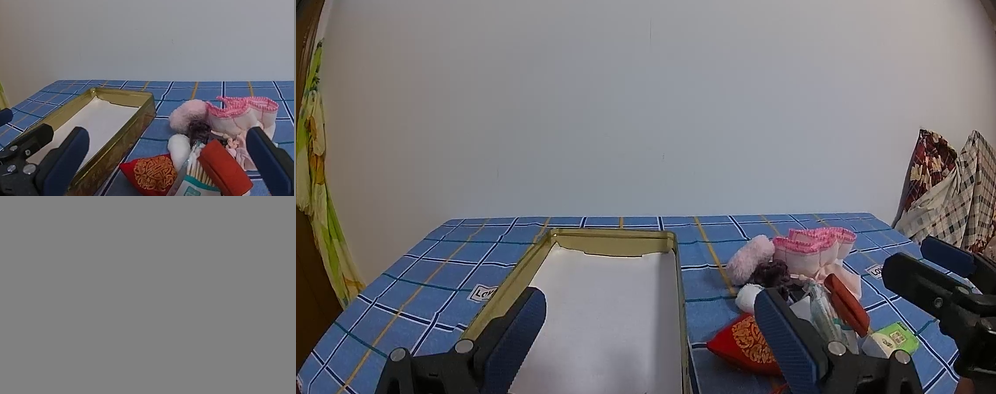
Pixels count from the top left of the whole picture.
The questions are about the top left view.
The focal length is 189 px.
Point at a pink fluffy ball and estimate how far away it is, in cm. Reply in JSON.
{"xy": [187, 115], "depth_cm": 30.4}
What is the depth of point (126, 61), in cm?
62.8
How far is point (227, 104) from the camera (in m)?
0.272
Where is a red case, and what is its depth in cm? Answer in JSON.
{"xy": [224, 172], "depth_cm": 18.0}
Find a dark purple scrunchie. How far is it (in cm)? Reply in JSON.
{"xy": [198, 130], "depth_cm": 28.5}
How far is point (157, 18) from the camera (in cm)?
54.3
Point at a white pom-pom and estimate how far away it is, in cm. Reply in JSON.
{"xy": [177, 148], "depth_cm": 27.3}
